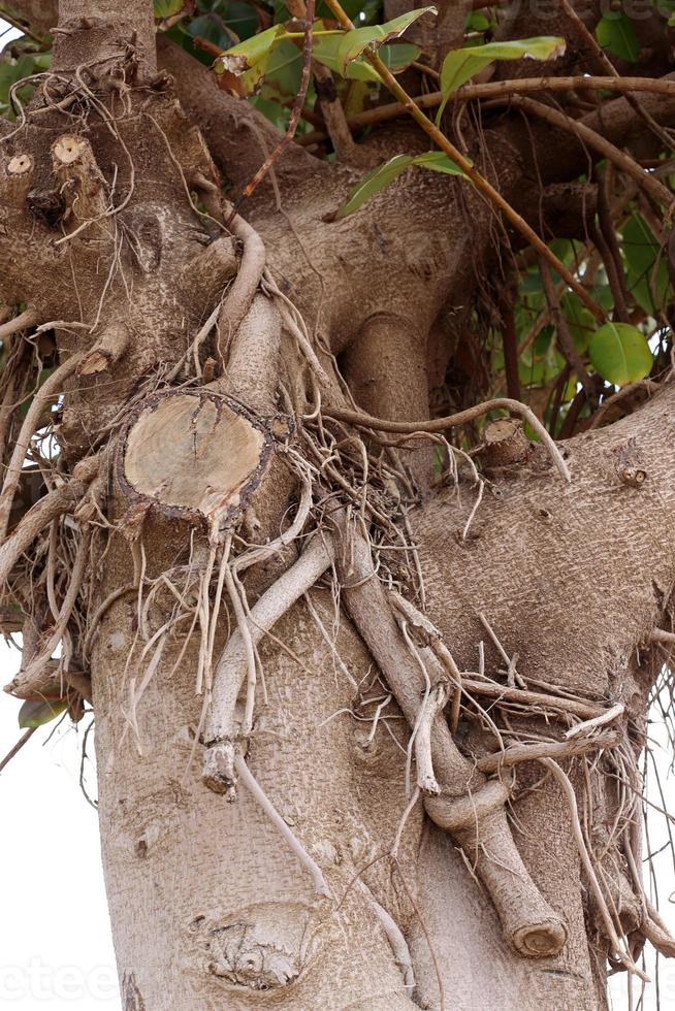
Depth reading at the circular cut surface near (x=194, y=454)?
1) 1.56 meters
2) 0.94 meters

1)

What distance separates the aerial root near (x=445, y=754) from the camera?
1) 6.22 meters
2) 3.91 meters
3) 1.55 meters
4) 2.46 meters

3)

Determine the distance from the knot on trunk near (x=258, y=945) to the circular cut surface near (x=194, y=454).
1) 2.01 meters
2) 0.45 meters
3) 0.96 meters
4) 0.22 meters

2)

Work out how far the spot at (x=480, y=551) is from the camera's viewpoint.
1) 1.69 meters
2) 1.12 meters
3) 0.75 meters
4) 2.55 meters

1)

